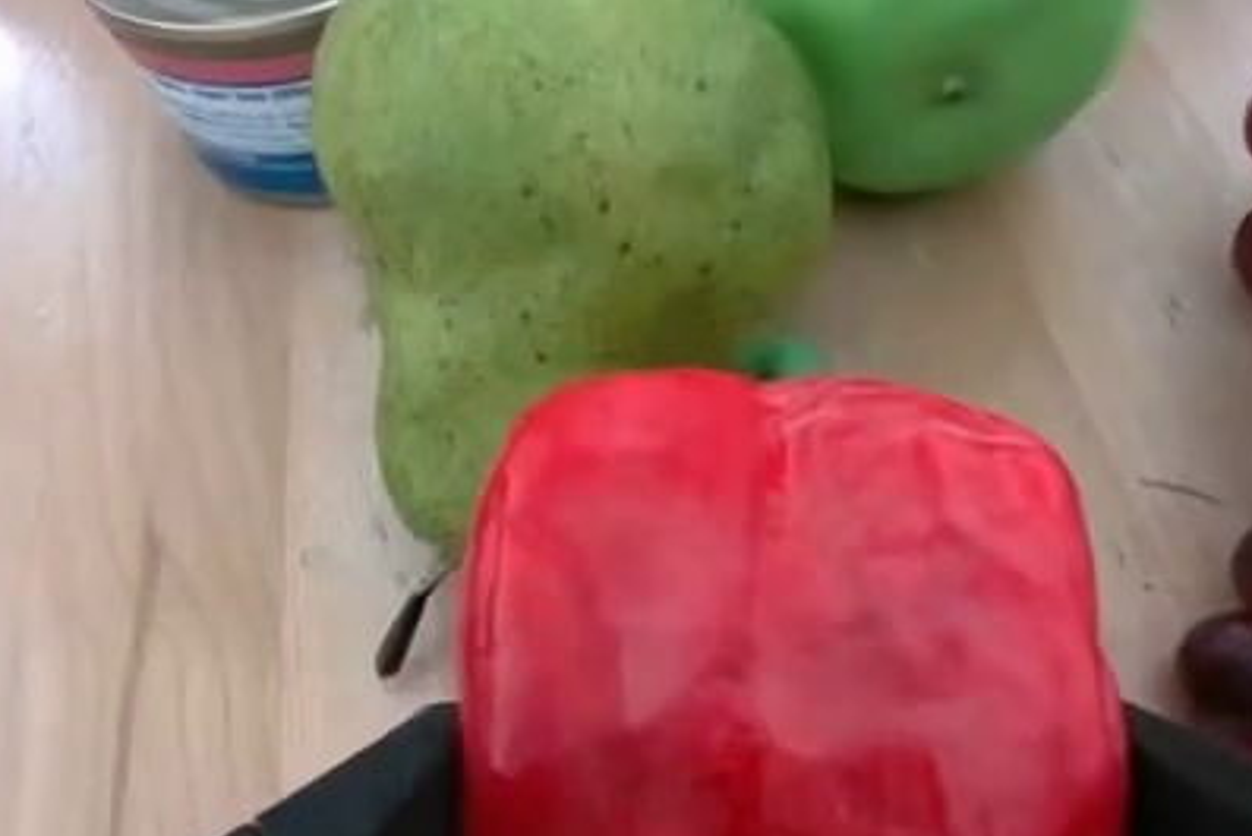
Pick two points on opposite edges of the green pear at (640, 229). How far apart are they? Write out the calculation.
Physical span ≈ 7.0 cm
Endpoints: (366, 285), (829, 192)
Apparent span = √((829 − 366)² + (285 − 192)²) = 472 px
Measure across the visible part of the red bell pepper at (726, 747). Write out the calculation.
Physical span ≈ 5.7 cm
Endpoints: (465, 747), (1124, 747)
Apparent span = 1124 − 465 = 659 px
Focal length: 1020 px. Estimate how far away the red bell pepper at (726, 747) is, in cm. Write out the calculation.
Distance = focal length × physical span / apparent span = 1020 × 5.7 / 659 = 8.8 cm
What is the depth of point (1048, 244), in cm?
19.4
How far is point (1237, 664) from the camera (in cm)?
13.6
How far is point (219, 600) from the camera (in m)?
0.173
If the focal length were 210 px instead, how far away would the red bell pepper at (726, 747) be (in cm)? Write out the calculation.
Distance = focal length × physical span / apparent span = 210 × 5.7 / 659 = 1.8 cm
